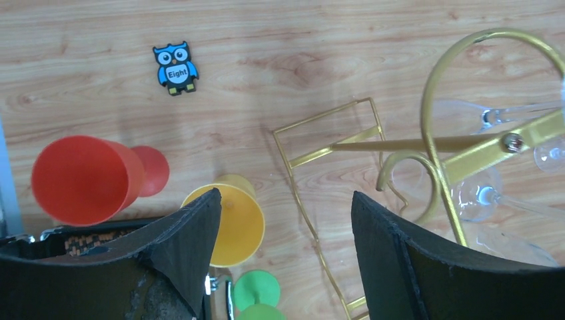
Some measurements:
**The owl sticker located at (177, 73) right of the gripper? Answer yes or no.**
no

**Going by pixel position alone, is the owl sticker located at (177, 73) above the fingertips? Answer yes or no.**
Yes.

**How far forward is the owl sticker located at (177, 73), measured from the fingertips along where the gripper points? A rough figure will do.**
The owl sticker located at (177, 73): 0.27 meters.

